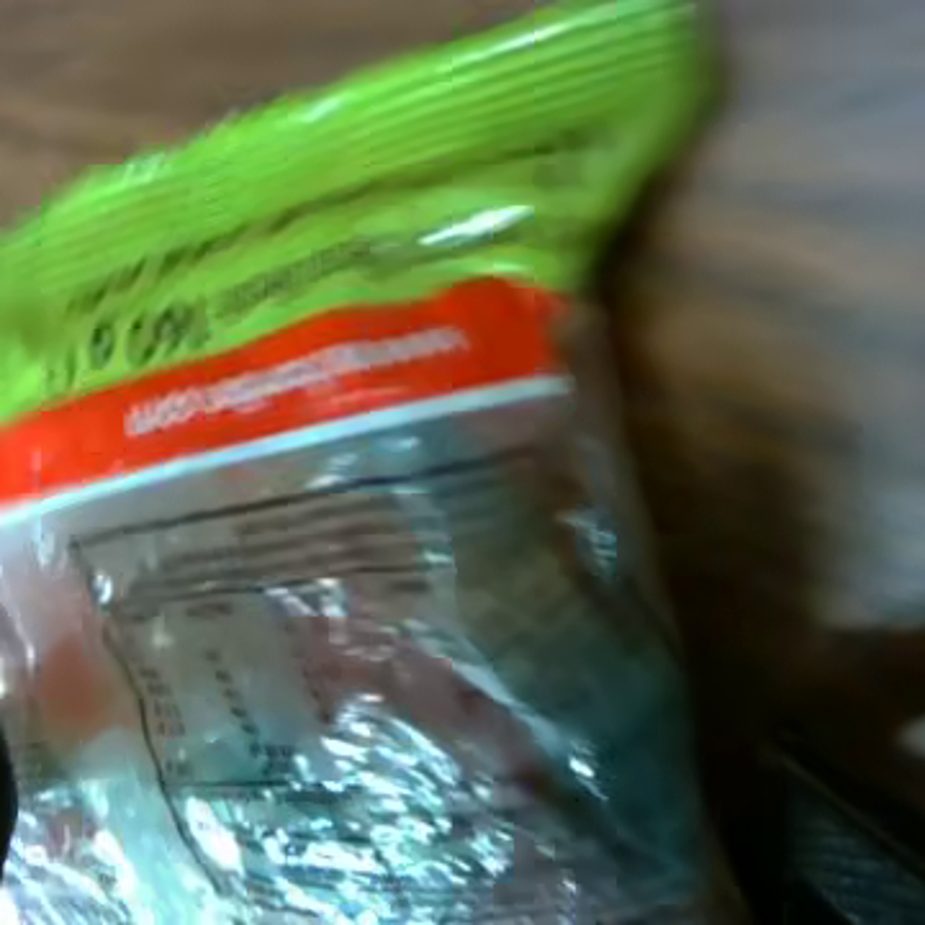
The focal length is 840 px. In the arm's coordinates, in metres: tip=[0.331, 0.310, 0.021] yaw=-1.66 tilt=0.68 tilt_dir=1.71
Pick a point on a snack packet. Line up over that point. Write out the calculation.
Snack packet: at (242, 548)
Going straight down, the gripper lands at: (360, 764)
Gap right in the picture: about -0.007 m
Gap up in the picture: about 0.034 m
Picture right, in the arm's axes = (cos(yaw), sin(yaw)) = (cos(-1.66), sin(-1.66)) = (-0.089, -0.996)
Picture up, in the arm's axes = (-sin(yaw), cos(yaw)) = (0.996, -0.089)
Move = gap right * picture right + gap up * picture up = -0.007 * (-0.089, -0.996) + 0.034 * (0.996, -0.089) = (0.034, 0.004) m
New position = tip + move = (0.331, 0.310) + (0.034, 0.004) = (0.365, 0.314) m
Length of the move = sqrt(0.034^2 + 0.004^2) = 0.034 m
Lined up before the move (within 0.02 m)? 0.034 >= 0.02, so no
